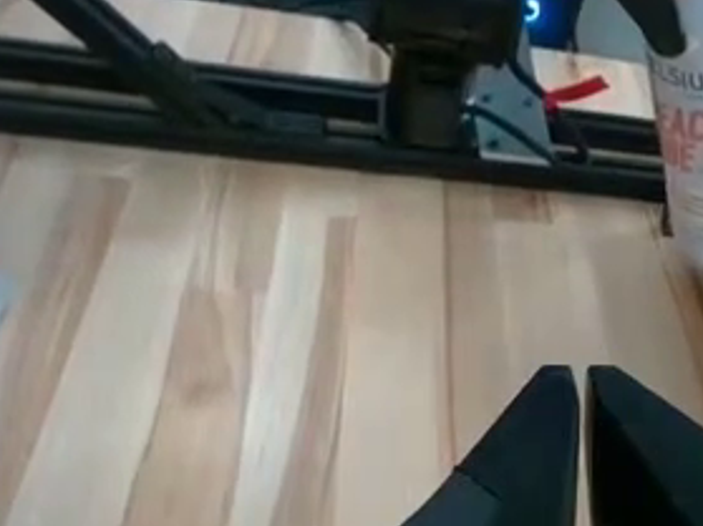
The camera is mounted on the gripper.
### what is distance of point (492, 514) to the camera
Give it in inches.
2.6 inches or so.

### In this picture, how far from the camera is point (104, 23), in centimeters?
Around 48.9 centimeters.

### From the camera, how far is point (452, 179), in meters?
0.543 meters or so.

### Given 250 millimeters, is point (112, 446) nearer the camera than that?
No

